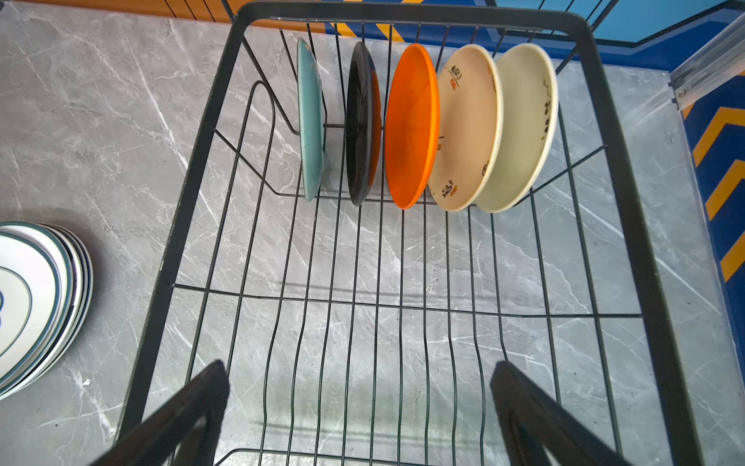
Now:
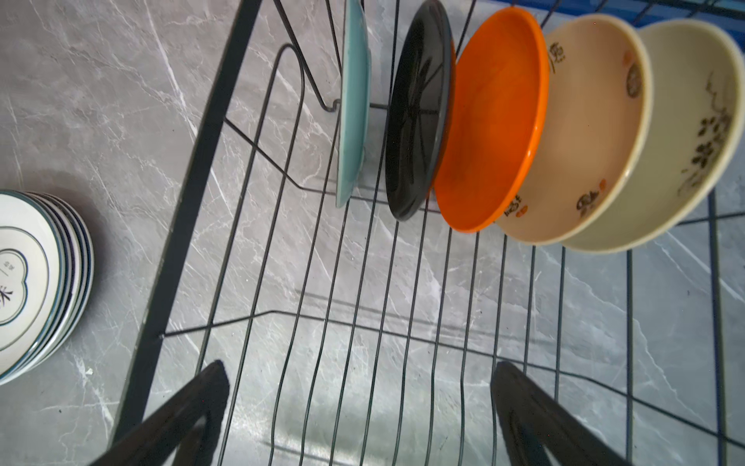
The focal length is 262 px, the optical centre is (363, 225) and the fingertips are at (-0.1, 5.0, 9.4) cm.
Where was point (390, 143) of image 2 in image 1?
[348, 153]
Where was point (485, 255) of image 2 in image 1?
[435, 233]
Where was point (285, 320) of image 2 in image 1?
[271, 309]
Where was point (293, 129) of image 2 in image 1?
[267, 149]
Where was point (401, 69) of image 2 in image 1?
[349, 97]
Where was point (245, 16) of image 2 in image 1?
[226, 65]
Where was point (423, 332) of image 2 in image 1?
[391, 303]
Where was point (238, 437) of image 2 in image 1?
[232, 421]
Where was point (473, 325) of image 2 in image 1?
[432, 291]
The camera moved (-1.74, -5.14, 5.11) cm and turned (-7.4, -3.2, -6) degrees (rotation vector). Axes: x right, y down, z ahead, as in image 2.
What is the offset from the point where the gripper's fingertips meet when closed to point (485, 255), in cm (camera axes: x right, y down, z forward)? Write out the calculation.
Match in image 1: (435, 233)
Lens distortion: small
Without the rotation = (435, 233) rotated by (7.4, 3.2, 6) degrees = (452, 207)
Disparity in y = 207 - 255 = -48 px
Pixels from centre = 207 - 225 = -18 px
Depth = (focal length × move down - pixels from centre × move ahead) / disparity = (262 × (-5.14) - (-18) × 5.11) / (-48) = (-1346.68 - (-91.98)) / (-48) = -1254.7 / (-48) = 26.1 cm
Right of the camera ≈ 12.2 cm
Down from the camera ≈ 2.8 cm
Offset = (right, down, depth) - fingertips = (12.2, 2.8, 26.1) - (-0.1, 5.0, 9.4) = (12.3, -2.2, 16.7) cm
Would closing now pinch that exact spot? no
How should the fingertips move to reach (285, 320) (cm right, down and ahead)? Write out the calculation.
Match in image 1: (271, 309)
Lens distortion: small
Without the rotation = (271, 309) rotated by (7.4, 3.2, 6) degrees = (283, 263)
Disparity in y = 263 - 320 = -57 px
Pixels from centre = 263 - 225 = 38 px
Depth = (focal length × move down - pixels from centre × move ahead) / disparity = (262 × (-5.14) - 38 × 5.11) / (-57) = (-1346.68 - 194.18) / (-57) = -1540.86 / (-57) = 27.0 cm
Right of the camera ≈ -8.0 cm
Down from the camera ≈ 9.2 cm
Offset = (right, down, depth) - fingertips = (-8.0, 9.2, 27.0) - (-0.1, 5.0, 9.4) = (-7.9, 4.2, 17.6) cm
Would closing now pinch that exact spot? no
